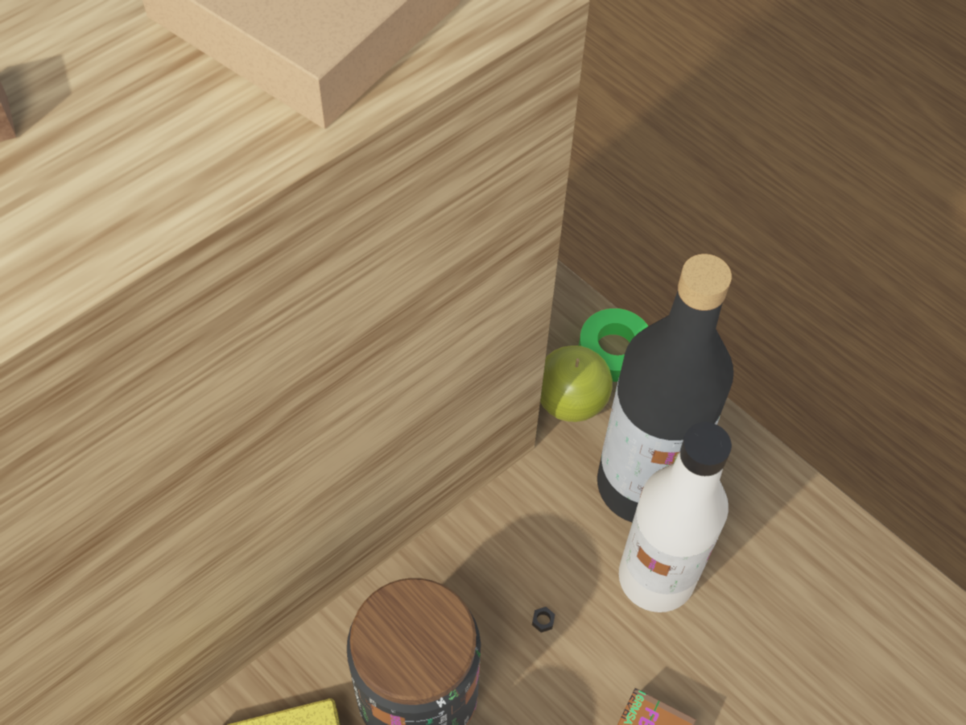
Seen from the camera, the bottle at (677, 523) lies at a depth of 87.1 centimetres.
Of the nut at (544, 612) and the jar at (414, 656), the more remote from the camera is the nut.
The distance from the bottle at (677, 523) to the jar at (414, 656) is 19.4 centimetres.
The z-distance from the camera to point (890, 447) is 200.7 centimetres.
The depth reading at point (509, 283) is 80.8 centimetres.
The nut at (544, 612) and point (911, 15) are 185.6 centimetres apart.
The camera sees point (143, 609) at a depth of 78.5 centimetres.
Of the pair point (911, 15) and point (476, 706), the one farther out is point (911, 15).
